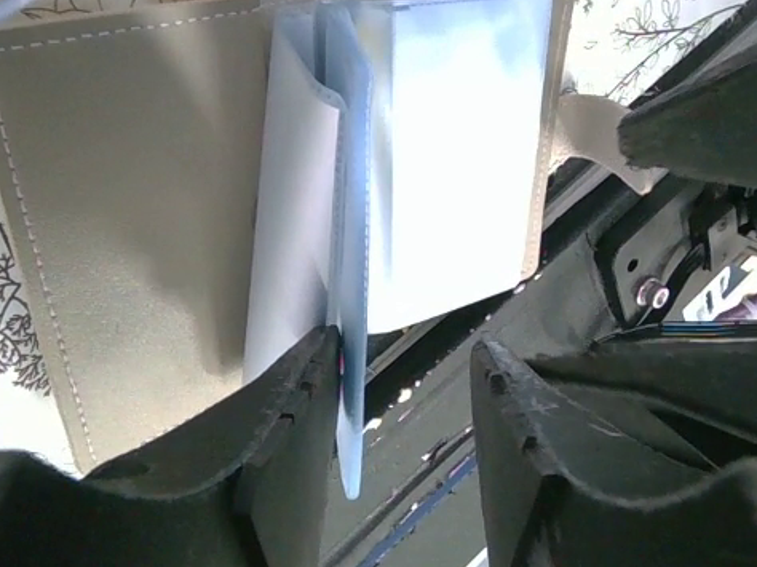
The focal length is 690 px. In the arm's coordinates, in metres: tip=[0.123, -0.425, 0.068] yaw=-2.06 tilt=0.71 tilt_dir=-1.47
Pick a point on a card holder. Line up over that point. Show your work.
Card holder: pixel (123, 104)
Where the gripper would land: (287, 244)
Offset right in the image ≈ -0.035 m
Offset up in the image ≈ 0.045 m
Image right, in the arm's axes = (cos(yaw), sin(yaw)) = (cos(-2.06), sin(-2.06)) = (-0.470, -0.883)
Image up, in the arm's axes = (-sin(yaw), cos(yaw)) = (0.883, -0.470)
Move = offset right × image right + offset up × image up = -0.035 × (-0.470, -0.883) + 0.045 × (0.883, -0.470) = (0.056, 0.010) m
Goal = tip + move = (0.123, -0.425) + (0.056, 0.010) = (0.179, -0.415) m
Length of the move = √(0.056² + 0.010²) = 0.057 m
Lined up before moving (within 0.02 m)? 0.057 ≥ 0.02, so no
